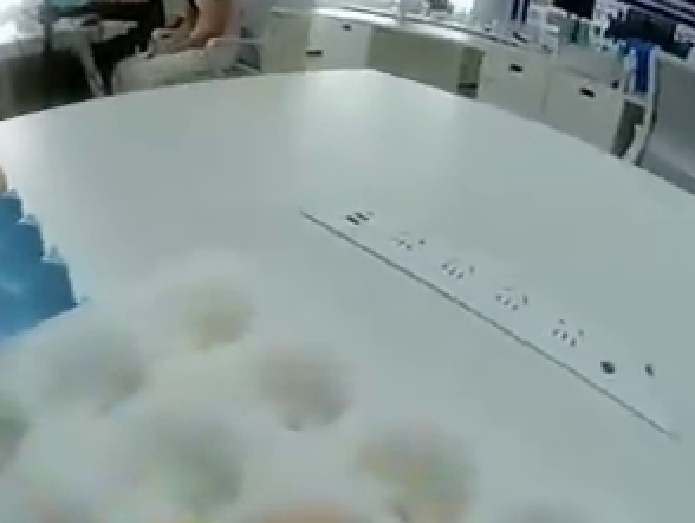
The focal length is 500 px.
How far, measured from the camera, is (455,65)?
3423 mm

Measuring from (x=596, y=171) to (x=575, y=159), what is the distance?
3.7cm

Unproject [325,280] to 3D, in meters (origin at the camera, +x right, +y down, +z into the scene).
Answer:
(-0.013, 0.011, 0.286)

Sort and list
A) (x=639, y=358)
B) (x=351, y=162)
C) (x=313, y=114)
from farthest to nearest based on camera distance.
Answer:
1. (x=313, y=114)
2. (x=351, y=162)
3. (x=639, y=358)

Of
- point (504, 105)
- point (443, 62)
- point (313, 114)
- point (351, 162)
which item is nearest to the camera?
point (351, 162)

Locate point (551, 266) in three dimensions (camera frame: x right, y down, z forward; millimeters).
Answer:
(150, 2, 343)

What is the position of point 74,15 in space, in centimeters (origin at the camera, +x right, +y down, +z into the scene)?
(-95.1, -90.9, 143.1)

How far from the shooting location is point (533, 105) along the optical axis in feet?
7.490

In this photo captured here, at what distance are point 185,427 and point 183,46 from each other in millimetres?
2186

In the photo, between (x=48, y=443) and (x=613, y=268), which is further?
(x=613, y=268)

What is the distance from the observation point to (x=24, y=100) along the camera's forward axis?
70.33 inches

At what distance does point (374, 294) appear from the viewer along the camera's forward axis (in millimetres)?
280

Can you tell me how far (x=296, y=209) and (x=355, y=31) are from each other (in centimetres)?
285.4

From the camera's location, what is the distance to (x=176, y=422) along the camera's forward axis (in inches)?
5.76

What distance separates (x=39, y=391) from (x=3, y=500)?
0.146 feet

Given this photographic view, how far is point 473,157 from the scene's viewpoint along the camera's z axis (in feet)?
1.755

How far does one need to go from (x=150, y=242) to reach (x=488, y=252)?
0.752ft

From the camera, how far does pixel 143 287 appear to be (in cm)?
20.3

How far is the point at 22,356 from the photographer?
0.154 m

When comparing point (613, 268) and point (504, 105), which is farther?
point (504, 105)

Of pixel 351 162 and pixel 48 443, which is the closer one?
pixel 48 443

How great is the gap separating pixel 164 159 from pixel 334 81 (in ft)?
1.558

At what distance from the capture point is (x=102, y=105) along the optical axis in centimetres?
58.4
